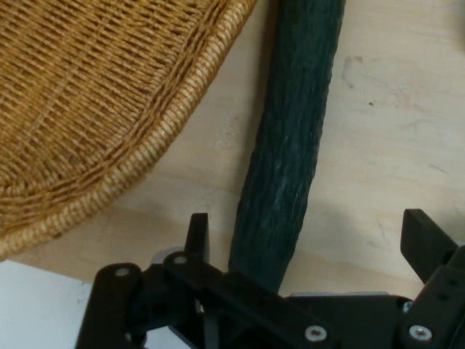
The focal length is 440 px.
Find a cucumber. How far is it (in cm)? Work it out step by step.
Location: (290, 145)
Opposite edges: (257, 135), (318, 147)
Size in pixels = √((318 - 257)² + (147 - 135)²) = 62 px
Physical size ≈ 3.3 cm
Distance = focal length · physical size / size in pixels = 440 · 3.3 / 62 = 23.4 cm
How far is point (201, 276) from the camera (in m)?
0.125
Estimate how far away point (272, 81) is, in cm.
24.4
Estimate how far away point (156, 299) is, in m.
0.130
